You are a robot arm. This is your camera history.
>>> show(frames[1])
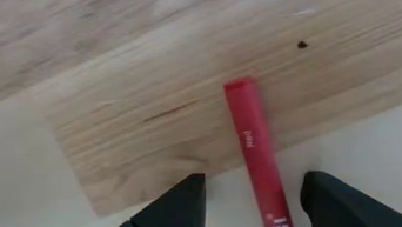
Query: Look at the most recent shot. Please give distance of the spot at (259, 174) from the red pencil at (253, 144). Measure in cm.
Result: 0.8
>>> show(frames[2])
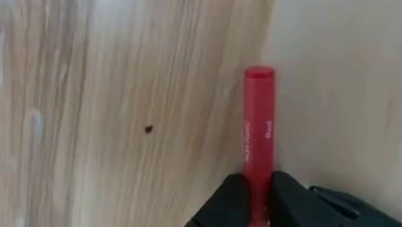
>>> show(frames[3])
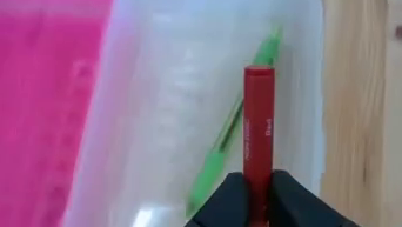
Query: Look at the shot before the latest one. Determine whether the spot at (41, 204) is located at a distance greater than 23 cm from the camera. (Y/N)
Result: N.
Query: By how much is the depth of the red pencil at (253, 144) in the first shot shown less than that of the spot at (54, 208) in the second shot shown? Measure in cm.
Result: 2.1
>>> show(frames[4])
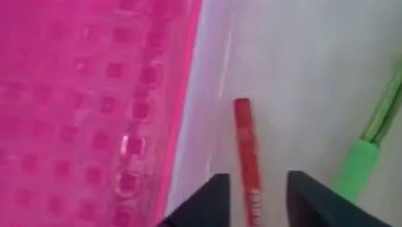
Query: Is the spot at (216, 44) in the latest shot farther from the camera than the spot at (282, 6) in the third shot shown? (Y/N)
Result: N.
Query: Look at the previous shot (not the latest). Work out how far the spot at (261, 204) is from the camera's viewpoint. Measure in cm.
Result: 9.6
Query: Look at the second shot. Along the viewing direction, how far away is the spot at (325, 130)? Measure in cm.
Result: 9.6
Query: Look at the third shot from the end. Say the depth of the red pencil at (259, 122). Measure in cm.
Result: 9.0
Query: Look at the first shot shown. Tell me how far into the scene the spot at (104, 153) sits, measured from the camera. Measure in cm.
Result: 10.2
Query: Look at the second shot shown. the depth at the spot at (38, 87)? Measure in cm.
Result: 10.2
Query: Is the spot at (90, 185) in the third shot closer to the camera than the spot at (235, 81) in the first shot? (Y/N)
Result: N.
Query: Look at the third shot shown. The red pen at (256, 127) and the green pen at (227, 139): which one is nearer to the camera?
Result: red pen
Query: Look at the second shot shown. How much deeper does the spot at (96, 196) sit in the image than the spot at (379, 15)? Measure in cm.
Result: 2.3
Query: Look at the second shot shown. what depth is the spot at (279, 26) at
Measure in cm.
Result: 9.0
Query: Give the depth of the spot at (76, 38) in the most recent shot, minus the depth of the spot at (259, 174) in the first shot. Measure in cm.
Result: 10.0
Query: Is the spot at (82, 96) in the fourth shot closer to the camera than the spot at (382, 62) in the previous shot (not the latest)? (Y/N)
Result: Y.
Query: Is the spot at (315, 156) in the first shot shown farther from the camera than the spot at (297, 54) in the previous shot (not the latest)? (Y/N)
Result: N.
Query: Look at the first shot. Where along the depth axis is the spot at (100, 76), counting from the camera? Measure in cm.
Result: 9.7
